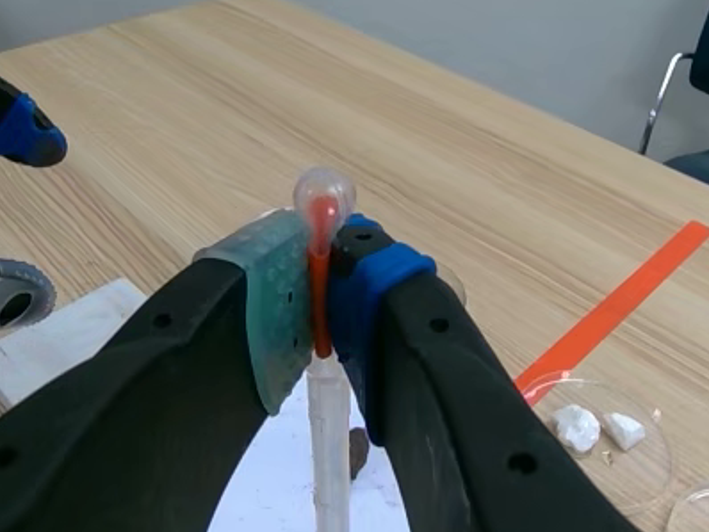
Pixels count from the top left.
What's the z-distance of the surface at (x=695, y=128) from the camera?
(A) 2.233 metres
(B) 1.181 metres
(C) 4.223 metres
B
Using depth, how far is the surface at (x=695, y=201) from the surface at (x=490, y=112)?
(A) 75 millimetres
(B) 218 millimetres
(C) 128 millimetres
B
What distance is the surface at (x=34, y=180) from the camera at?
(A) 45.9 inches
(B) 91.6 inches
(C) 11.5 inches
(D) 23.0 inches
D
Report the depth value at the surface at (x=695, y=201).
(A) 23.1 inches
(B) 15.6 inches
A
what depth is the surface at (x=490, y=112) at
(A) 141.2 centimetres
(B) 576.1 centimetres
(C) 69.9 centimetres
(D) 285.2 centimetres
C
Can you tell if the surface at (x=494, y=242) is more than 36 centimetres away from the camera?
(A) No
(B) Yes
B
